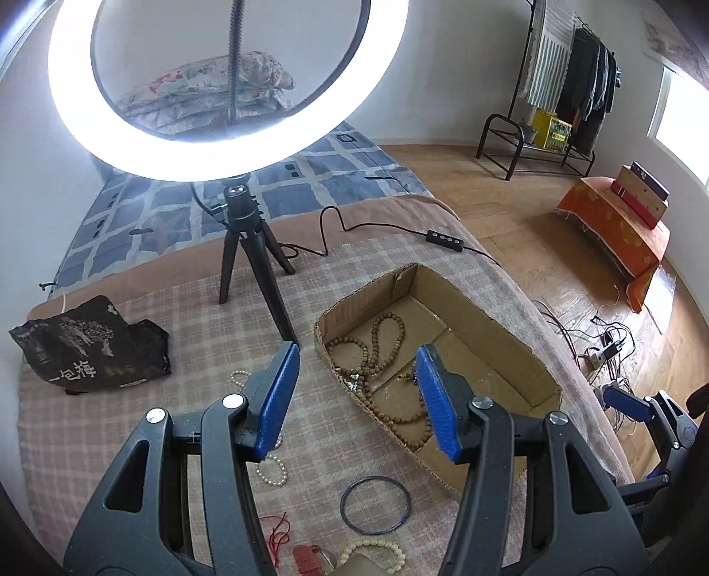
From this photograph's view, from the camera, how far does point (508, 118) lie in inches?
51.53

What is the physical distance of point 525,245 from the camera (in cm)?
104.9

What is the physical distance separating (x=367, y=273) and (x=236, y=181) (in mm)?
243

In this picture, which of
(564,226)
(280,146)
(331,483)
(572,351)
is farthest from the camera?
(564,226)

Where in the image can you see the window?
(683,124)

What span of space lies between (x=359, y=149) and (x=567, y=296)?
976 mm

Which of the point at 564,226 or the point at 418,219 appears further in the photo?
the point at 564,226

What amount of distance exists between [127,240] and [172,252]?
181 millimetres

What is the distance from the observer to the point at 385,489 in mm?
216

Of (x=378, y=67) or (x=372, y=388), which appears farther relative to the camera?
(x=372, y=388)

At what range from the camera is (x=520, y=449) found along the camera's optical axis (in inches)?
2.42

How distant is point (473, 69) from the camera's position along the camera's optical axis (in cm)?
132.8

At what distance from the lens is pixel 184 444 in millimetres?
61

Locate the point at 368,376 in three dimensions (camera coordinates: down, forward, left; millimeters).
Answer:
(109, 293, -14)

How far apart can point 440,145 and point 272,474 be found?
80.30 inches

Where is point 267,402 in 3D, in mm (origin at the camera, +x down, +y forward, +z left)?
(40, 79, 28)

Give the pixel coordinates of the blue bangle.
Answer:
(375, 505)

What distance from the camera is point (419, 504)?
0.205 m

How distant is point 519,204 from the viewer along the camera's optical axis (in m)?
1.298
